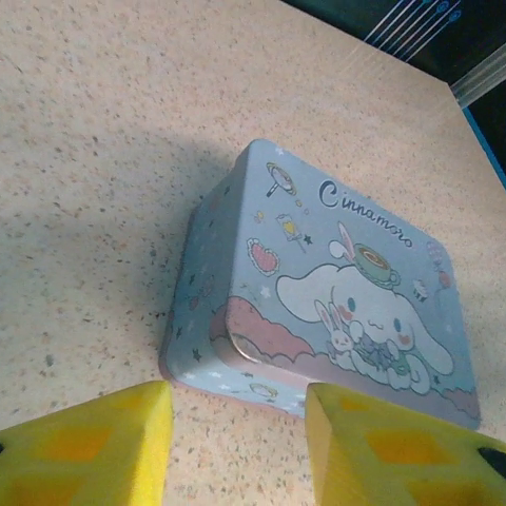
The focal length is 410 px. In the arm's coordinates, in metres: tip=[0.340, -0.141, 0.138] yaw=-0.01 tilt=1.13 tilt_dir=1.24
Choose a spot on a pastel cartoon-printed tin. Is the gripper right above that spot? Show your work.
Pastel cartoon-printed tin: at (338, 285)
Spot straight below the gripper: (84, 452)
Error right in the image ~ 0.094 m
Error up in the image ~ 0.079 m
Image right, in the arm's axes = (cos(yaw), sin(yaw)) = (cos(-0.01), sin(-0.01)) = (1.000, -0.010)
Image up, in the arm's axes = (-sin(yaw), cos(yaw)) = (0.010, 1.000)
Move = error right * image right + error up * image up = 0.094 * (1.000, -0.010) + 0.079 * (0.010, 1.000) = (0.095, 0.078) m
Target = tip + move = (0.340, -0.141) + (0.095, 0.078) = (0.435, -0.063) m
Distance to move = sqrt(0.095**2 + 0.078**2) = 0.123 m
Lined up (within 0.02 m)? 0.123 >= 0.02, so no
